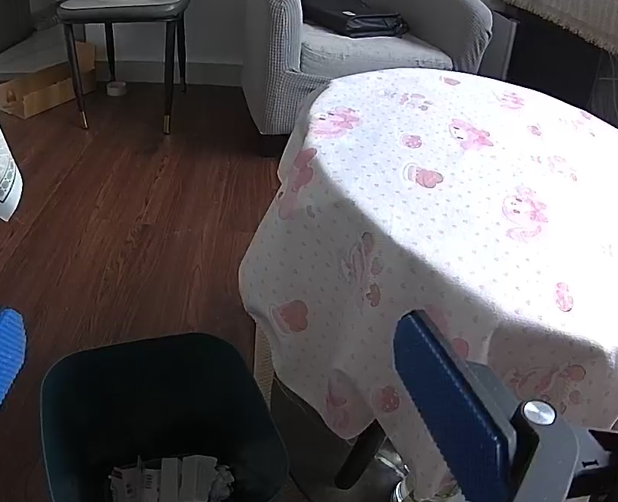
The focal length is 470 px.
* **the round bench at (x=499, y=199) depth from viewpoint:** 352 mm.
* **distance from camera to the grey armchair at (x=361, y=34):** 1314 mm.
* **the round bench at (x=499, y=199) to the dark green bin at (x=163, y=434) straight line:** 534 mm.
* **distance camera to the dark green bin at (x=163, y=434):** 615 mm.
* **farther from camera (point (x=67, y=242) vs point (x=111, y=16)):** Point (x=111, y=16).
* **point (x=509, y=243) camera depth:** 307 mm.
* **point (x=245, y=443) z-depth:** 549 mm.
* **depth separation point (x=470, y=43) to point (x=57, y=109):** 276 mm.
